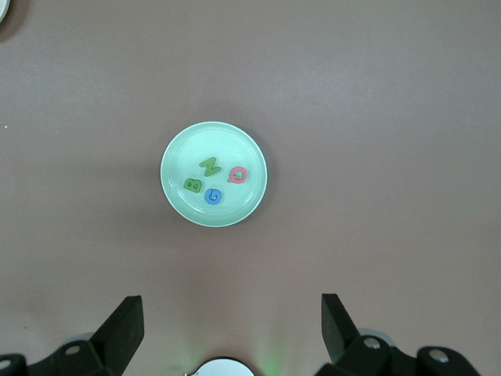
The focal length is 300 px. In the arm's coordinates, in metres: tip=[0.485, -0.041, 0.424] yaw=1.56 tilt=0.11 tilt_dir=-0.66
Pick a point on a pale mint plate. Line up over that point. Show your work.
Pale mint plate: pixel (213, 168)
Spot straight below the gripper: (258, 176)
Error right in the image ≈ -0.087 m
Error up in the image ≈ 0.015 m
Image right, in the arm's axes = (cos(yaw), sin(yaw)) = (cos(1.56), sin(1.56)) = (0.011, 1.000)
Image up, in the arm's axes = (-sin(yaw), cos(yaw)) = (-1.000, 0.011)
Move = error right × image right + error up × image up = -0.087 × (0.011, 1.000) + 0.015 × (-1.000, 0.011) = (-0.016, -0.087) m
Target = tip + move = (0.485, -0.041) + (-0.016, -0.087) = (0.469, -0.128) m
Distance to move = √((-0.016)² + (-0.087)²) = 0.088 m
Lined up before the move (within 0.02 m)? 0.088 ≥ 0.02, so no
